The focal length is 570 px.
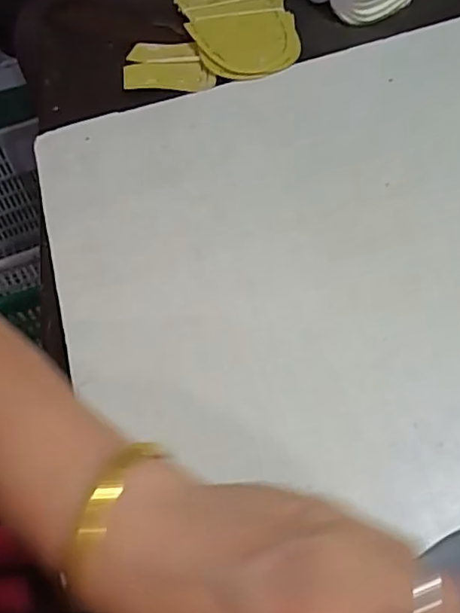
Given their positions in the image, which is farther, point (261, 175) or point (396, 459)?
point (261, 175)

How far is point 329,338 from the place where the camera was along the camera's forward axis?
322 mm

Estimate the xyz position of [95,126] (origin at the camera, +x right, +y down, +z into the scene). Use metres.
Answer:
(-0.113, -0.152, 0.476)

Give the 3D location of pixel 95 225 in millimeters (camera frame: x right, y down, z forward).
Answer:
(-95, -58, 404)

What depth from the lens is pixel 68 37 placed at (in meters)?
0.62

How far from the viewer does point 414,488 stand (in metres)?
0.27

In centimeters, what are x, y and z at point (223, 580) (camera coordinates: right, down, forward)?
(-0.2, 8.7, 18.3)

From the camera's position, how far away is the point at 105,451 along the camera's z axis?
8.72 inches

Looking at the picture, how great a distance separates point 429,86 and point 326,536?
0.40 meters

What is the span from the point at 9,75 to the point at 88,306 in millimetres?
1892

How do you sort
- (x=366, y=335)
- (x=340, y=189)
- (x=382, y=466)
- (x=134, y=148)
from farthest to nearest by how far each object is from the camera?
(x=134, y=148) > (x=340, y=189) > (x=366, y=335) > (x=382, y=466)

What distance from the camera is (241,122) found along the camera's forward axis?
0.46 m

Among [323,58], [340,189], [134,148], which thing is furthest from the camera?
[323,58]

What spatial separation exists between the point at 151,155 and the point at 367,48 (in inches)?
9.11

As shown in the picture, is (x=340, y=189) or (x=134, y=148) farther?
(x=134, y=148)

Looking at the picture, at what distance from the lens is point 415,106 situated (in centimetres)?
45.1

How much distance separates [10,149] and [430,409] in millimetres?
1275

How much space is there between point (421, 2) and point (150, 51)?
0.29 m

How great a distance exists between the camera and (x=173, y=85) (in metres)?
0.50

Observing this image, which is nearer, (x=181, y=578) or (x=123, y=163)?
(x=181, y=578)

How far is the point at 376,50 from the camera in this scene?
0.51 m

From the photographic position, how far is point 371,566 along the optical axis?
0.19 meters

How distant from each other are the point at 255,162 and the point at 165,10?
10.46 inches
